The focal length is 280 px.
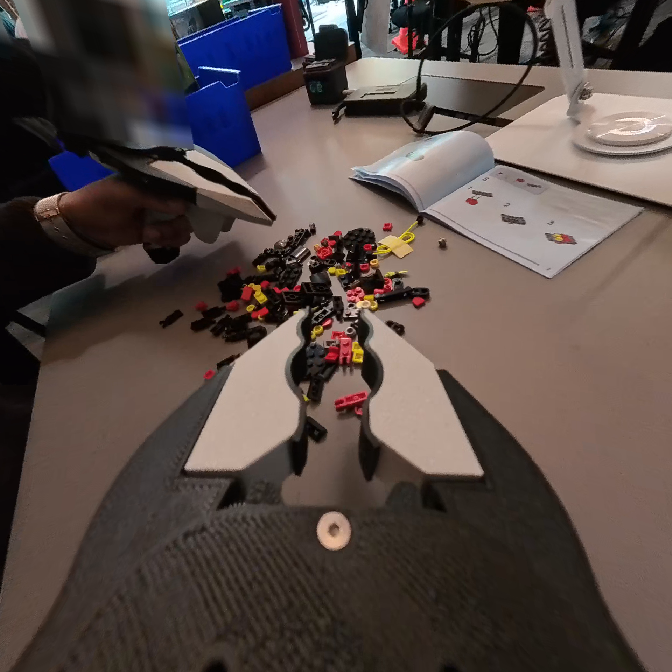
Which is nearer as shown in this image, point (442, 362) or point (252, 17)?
point (442, 362)

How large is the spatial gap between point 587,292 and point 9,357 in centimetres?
61.3

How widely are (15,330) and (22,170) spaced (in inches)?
31.18

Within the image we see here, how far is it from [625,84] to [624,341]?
389 millimetres

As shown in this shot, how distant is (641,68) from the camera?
1.259 meters

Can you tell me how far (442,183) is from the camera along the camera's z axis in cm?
28.6

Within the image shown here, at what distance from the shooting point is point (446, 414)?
0.253 feet

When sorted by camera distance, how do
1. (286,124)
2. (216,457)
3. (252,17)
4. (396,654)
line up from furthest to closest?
1. (252,17)
2. (286,124)
3. (216,457)
4. (396,654)

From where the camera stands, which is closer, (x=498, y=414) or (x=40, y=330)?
(x=498, y=414)

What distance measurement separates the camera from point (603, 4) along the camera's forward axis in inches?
51.46

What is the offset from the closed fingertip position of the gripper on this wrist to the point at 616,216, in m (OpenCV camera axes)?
(0.221, -0.080, 0.070)

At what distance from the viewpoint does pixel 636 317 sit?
174mm

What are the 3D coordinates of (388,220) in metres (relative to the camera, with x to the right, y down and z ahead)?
(0.054, -0.119, 0.291)

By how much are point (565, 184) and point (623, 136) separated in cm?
6.9

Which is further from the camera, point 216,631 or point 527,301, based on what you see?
point 527,301

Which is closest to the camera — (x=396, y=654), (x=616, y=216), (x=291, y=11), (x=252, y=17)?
(x=396, y=654)

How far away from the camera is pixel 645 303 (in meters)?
0.177

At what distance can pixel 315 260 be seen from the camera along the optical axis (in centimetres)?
27.7

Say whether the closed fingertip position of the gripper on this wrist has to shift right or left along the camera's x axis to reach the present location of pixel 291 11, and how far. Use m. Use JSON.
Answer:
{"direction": "left", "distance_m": 0.110}

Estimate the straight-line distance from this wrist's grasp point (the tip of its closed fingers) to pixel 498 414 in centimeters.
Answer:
11.0

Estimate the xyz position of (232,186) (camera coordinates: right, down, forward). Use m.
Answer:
(-0.095, -0.137, 0.259)

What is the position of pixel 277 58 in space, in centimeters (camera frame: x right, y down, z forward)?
(-13.5, -64.5, 65.5)

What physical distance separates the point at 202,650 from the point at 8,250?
402 millimetres

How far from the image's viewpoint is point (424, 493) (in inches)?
2.54

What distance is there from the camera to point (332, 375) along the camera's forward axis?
200 millimetres

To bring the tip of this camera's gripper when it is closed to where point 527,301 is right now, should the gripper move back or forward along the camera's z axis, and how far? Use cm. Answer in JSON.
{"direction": "forward", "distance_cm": 4.6}

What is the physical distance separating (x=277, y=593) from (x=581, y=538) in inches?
5.89
